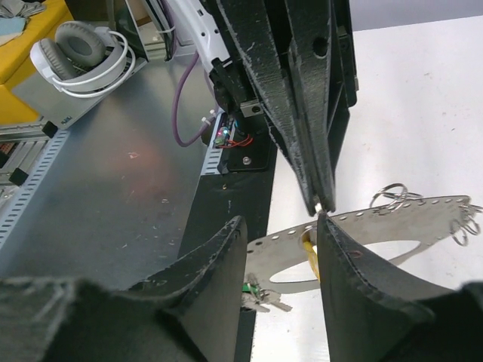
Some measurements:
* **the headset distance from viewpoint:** 74.9 cm.
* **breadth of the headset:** 18.3 cm.
